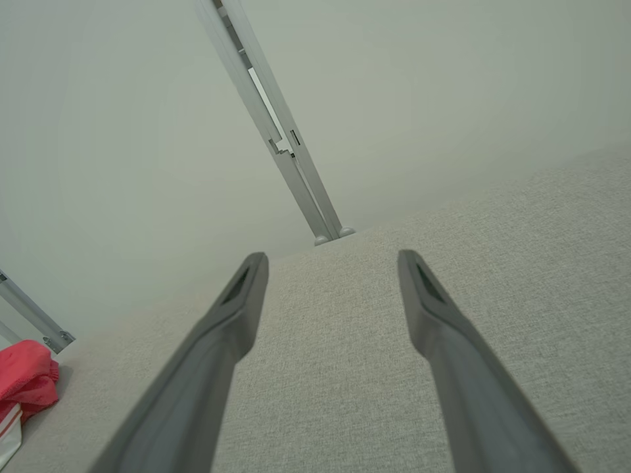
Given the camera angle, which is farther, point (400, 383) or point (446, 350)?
point (400, 383)

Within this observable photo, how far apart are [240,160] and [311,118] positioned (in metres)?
0.188

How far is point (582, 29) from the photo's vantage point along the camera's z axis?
547 mm

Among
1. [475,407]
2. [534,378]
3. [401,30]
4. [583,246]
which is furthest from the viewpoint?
[401,30]

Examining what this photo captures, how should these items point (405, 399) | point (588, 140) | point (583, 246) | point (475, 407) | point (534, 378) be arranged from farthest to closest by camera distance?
point (588, 140) → point (583, 246) → point (405, 399) → point (534, 378) → point (475, 407)

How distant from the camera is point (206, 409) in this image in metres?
0.064

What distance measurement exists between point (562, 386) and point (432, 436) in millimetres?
85

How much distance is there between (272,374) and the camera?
0.302m

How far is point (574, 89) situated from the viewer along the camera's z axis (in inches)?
23.37

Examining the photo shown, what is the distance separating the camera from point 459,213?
0.407 m

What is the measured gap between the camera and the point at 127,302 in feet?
3.318

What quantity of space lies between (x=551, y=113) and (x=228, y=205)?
722 millimetres

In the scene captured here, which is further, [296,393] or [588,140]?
[588,140]

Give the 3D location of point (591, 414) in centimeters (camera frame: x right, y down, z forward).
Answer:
(15.6, 10.1, 17.5)

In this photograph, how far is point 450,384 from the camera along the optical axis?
2.77 inches

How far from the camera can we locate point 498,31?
0.565 metres

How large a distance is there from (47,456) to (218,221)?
558 millimetres

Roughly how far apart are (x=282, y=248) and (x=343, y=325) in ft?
1.790

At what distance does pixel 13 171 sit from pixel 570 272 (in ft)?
3.768

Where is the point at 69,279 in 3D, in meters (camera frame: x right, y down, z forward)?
(-0.752, 0.132, 0.990)

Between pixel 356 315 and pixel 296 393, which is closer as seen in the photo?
pixel 296 393

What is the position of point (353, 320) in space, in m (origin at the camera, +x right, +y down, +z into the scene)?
(0.037, 0.082, 0.315)

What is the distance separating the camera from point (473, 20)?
0.561 m
